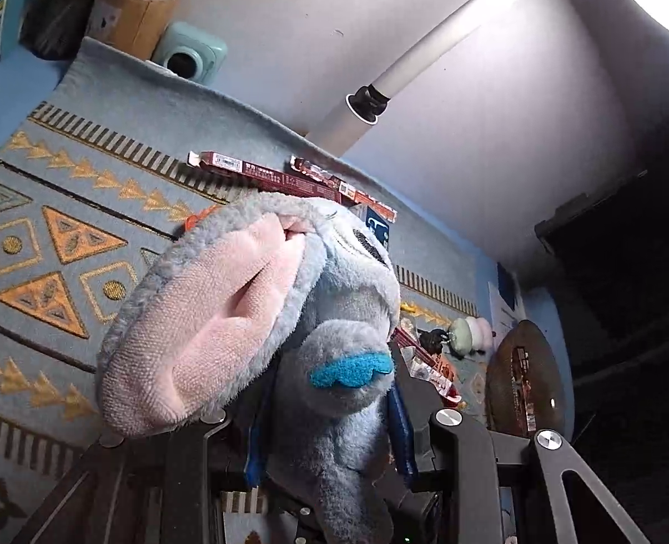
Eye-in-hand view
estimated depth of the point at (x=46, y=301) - 0.179 meters
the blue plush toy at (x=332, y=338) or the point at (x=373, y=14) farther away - the point at (x=373, y=14)
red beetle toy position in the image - not in frame
